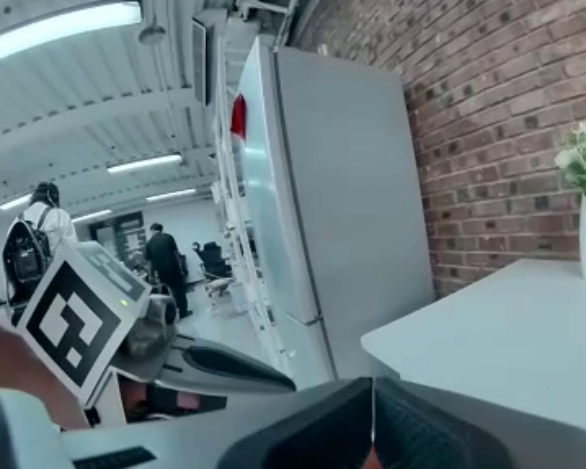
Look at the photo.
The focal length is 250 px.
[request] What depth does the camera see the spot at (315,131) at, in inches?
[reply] 28.7 inches
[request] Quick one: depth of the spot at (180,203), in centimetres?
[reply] 563.3 centimetres
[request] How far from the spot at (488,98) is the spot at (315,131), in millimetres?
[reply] 555 millimetres
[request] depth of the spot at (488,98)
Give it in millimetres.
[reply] 569 millimetres
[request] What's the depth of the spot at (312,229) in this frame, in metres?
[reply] 0.713 metres
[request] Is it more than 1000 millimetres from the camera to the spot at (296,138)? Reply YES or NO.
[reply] NO
